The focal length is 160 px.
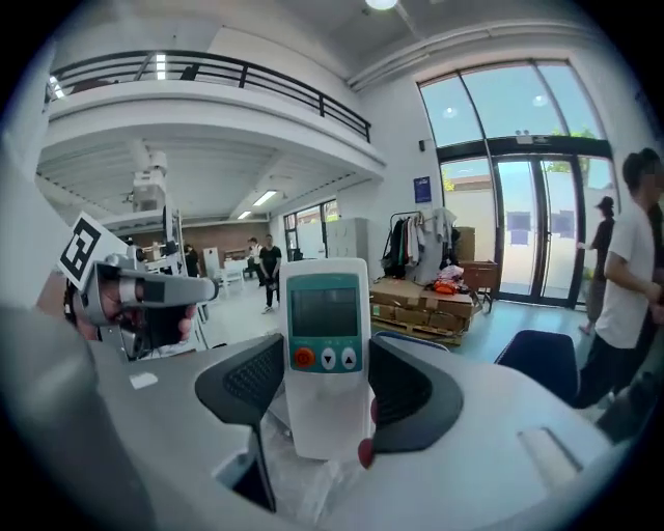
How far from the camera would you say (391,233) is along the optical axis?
262.6cm

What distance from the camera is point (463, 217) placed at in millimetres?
2146

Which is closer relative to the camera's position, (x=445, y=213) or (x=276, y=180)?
(x=445, y=213)

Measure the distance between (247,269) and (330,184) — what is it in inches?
136.83

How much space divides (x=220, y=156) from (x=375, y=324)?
3.264 m

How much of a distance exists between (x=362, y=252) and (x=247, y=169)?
2776 millimetres

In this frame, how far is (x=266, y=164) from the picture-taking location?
7.663 ft

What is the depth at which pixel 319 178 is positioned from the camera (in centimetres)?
341.2

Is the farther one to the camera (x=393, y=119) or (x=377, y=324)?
(x=393, y=119)

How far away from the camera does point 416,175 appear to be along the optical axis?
7.804 feet

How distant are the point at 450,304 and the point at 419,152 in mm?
2550

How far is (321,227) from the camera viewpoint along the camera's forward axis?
478.3 cm

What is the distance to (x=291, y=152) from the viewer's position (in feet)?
6.371

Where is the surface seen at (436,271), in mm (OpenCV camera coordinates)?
(1788, 179, 2330)

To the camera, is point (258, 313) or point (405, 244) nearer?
point (405, 244)

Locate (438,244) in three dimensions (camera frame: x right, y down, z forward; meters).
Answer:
(1.771, -0.265, 2.249)

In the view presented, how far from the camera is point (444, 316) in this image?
137.5 cm
